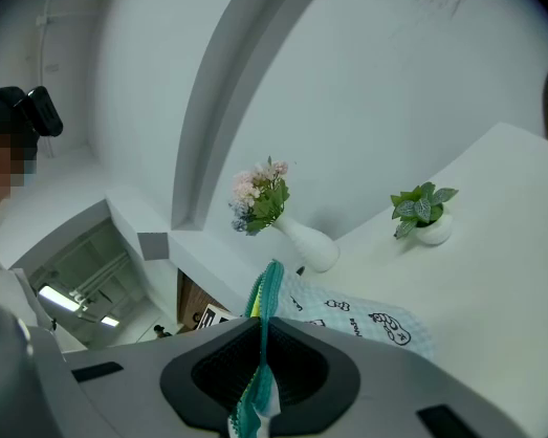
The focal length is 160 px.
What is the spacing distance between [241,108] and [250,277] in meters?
0.908

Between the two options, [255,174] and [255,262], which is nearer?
[255,174]

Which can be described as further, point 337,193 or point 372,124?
point 337,193

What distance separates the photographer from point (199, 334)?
6.7 cm

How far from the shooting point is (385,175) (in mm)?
482

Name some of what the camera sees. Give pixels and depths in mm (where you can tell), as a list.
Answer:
- small potted plant (422, 213)
- vase (307, 245): 412 mm
- pencil pouch (354, 319)

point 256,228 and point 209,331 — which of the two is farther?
point 256,228

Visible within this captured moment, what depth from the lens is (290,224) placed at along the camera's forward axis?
42.4cm

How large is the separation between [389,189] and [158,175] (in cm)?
103.6

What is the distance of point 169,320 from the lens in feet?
11.367

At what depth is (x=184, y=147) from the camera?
0.605 m

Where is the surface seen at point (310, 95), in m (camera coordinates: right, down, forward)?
(0.123, -0.410, 0.463)

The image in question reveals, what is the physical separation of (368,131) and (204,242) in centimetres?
101.8

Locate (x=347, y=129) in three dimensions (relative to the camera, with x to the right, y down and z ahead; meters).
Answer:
(0.239, -0.296, 0.470)

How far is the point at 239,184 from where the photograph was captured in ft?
1.187

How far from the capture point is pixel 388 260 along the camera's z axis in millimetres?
248

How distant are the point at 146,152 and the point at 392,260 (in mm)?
1079

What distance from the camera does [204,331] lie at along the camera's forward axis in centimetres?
7.1
